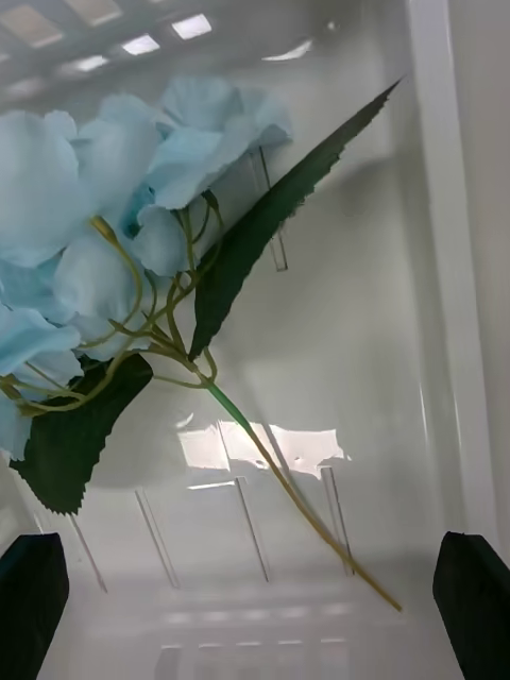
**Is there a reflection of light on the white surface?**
Yes, bright patches of light are reflected on the white surface.

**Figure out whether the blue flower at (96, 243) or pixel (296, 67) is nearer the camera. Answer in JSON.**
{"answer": "blue flower at (96, 243)"}

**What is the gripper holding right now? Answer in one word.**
Nothing

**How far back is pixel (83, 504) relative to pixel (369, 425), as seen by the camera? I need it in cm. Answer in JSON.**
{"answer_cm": 4.1}

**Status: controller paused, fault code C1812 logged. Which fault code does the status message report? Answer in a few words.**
Fault code C1812

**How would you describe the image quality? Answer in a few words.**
Somewhat soft and dim

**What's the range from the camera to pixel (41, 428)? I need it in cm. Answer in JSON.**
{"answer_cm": 18.5}

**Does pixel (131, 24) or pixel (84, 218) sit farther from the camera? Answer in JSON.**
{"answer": "pixel (131, 24)"}

